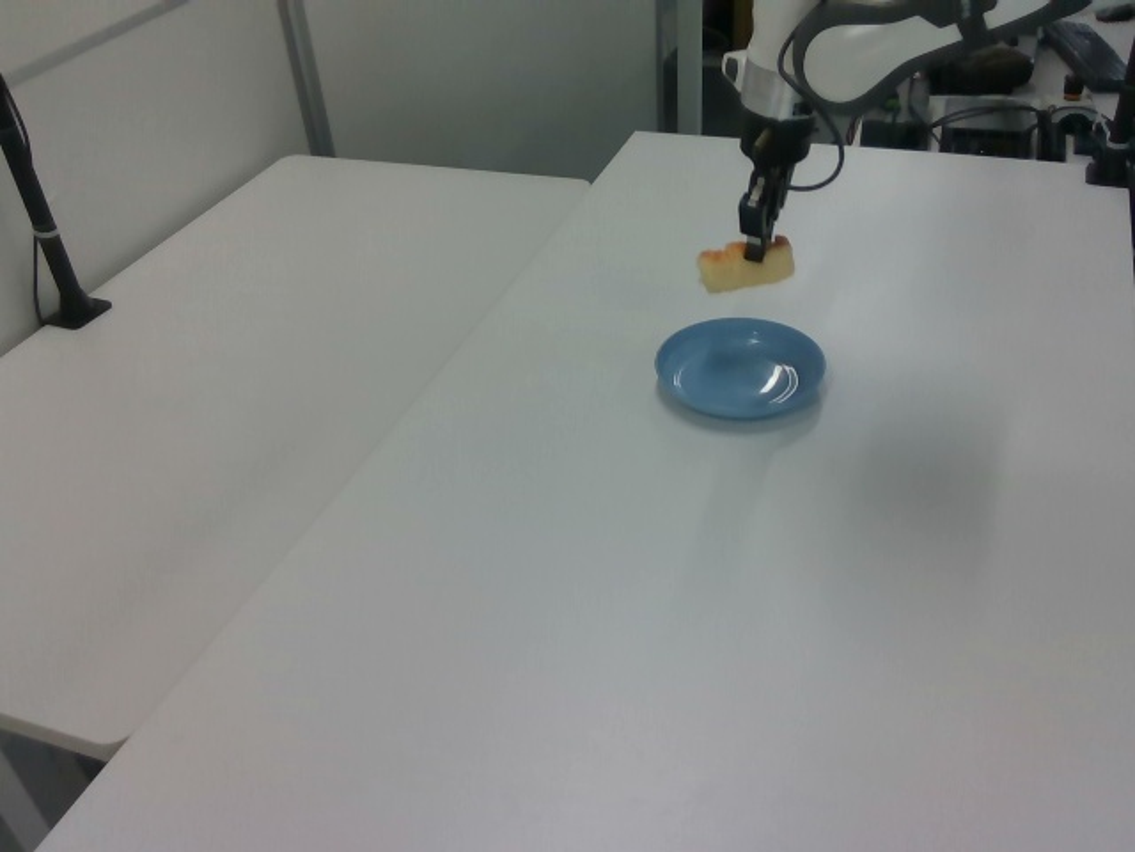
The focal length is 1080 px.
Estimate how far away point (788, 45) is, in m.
1.053
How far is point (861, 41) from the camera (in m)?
0.930
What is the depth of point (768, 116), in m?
1.101
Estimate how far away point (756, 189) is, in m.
1.155
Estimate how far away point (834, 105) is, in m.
0.975
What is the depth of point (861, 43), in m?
0.930
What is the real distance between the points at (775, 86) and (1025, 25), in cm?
25.8
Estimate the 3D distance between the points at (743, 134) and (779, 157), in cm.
4.6
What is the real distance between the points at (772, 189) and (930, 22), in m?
0.289
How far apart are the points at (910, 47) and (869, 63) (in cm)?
3.5
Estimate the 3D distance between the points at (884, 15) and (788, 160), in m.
0.232
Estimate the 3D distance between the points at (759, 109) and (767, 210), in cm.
12.5
